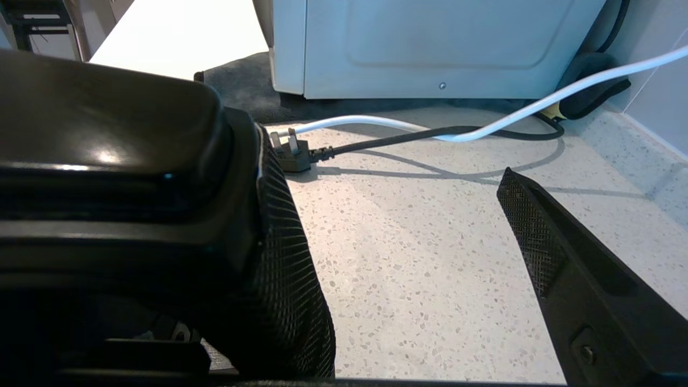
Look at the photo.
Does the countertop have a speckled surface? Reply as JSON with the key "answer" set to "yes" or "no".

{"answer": "yes"}

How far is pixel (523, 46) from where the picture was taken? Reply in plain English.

37.6 cm.

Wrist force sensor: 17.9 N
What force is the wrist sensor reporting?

The wrist sensor is reporting a force of 17.9 N.

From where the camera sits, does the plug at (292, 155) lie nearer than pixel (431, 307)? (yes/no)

no

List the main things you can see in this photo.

Black plug, white cable, black cable, pale boxy appliance, speckled countertop, black gripper parts

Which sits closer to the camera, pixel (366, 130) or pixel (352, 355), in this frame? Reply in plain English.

Should be pixel (352, 355).

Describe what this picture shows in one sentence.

A black gripper is held over a pale speckled countertop where a black plug and black and white cables lie in front of a pale, boxy appliance.

